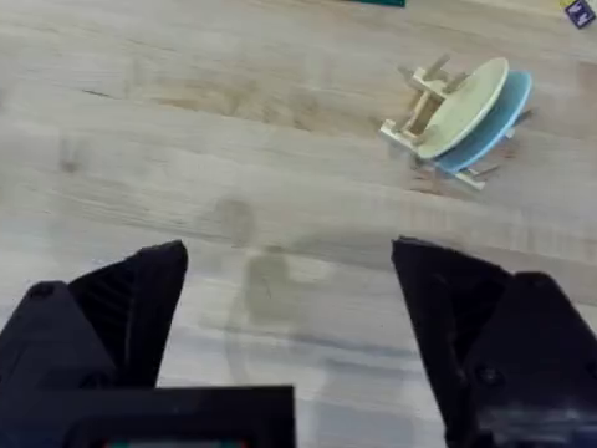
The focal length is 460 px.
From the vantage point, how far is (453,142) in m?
0.407

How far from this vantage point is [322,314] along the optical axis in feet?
1.593

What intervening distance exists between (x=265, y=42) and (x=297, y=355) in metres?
0.341

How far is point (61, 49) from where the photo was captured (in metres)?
0.484

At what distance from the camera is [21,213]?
1.541 ft

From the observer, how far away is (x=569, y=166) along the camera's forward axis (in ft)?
1.692

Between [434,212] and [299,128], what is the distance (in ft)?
0.571

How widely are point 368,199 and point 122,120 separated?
0.918ft

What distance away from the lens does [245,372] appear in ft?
1.560

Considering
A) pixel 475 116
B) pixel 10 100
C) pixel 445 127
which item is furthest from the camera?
pixel 10 100

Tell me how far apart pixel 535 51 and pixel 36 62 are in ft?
1.819

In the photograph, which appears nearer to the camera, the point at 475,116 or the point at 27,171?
the point at 475,116

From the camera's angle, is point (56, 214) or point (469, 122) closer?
point (469, 122)

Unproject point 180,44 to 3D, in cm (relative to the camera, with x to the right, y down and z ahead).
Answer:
(-12.9, -19.8, 49.4)

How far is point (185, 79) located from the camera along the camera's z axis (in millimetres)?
492

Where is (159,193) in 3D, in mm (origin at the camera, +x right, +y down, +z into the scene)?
(-148, -33, 482)

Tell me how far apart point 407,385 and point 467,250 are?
0.518 feet

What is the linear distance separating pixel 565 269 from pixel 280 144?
34.1cm

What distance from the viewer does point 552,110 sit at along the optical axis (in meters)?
0.519

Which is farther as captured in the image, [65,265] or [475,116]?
[65,265]

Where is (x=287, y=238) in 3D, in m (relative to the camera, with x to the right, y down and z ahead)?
(-0.012, 0.015, 0.488)

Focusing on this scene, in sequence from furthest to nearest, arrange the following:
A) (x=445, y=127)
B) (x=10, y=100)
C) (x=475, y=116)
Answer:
(x=10, y=100)
(x=445, y=127)
(x=475, y=116)

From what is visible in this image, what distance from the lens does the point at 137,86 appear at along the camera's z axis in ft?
1.600
